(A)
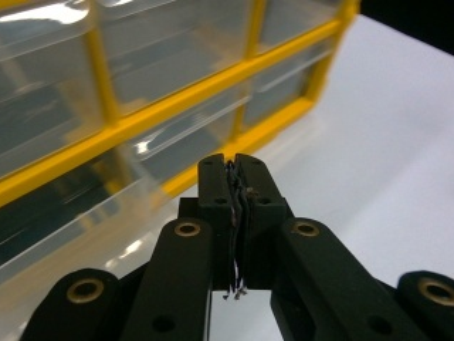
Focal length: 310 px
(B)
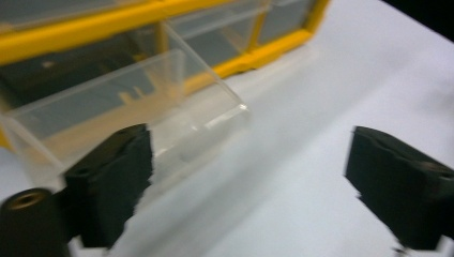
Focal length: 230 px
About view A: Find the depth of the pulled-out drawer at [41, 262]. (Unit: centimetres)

Roughly 17.5 cm from the viewpoint.

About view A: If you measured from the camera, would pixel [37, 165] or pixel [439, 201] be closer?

The closer one is pixel [37, 165].

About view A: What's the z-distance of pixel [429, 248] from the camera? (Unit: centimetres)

Approximately 30.4 cm.

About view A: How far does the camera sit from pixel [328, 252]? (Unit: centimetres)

Maybe 6.9 cm.

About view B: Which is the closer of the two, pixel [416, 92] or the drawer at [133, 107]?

It's the drawer at [133, 107].

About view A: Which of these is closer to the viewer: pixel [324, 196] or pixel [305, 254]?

Closer: pixel [305, 254]

